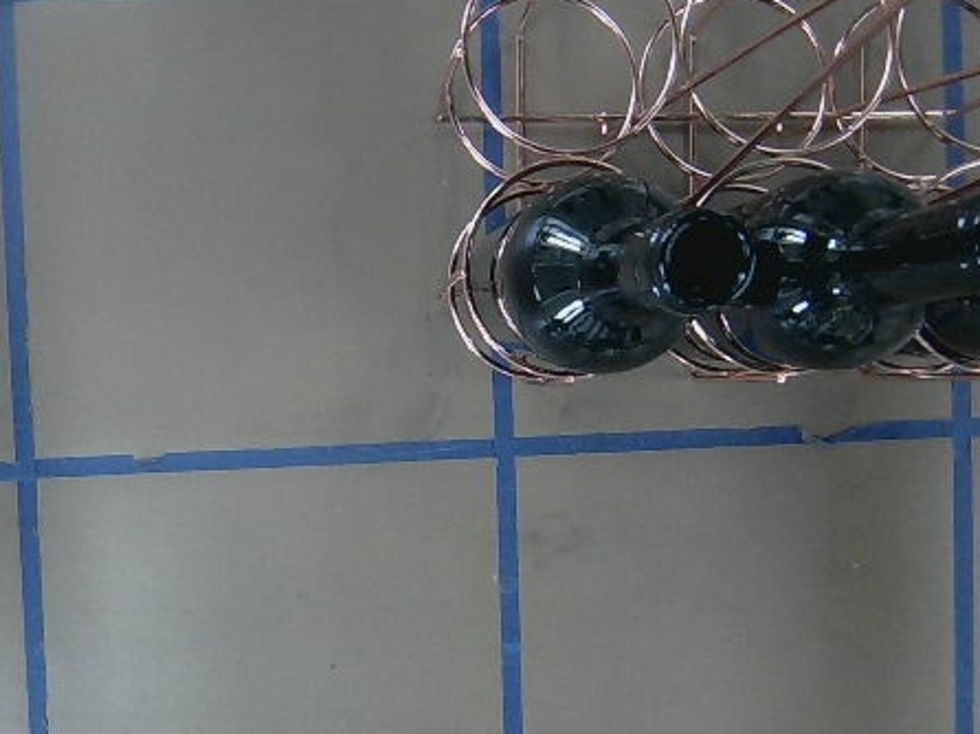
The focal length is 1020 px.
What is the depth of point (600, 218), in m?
0.342
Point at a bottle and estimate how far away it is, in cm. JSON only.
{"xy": [605, 267], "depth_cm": 33.2}
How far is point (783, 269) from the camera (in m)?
0.359
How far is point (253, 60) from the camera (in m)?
0.512
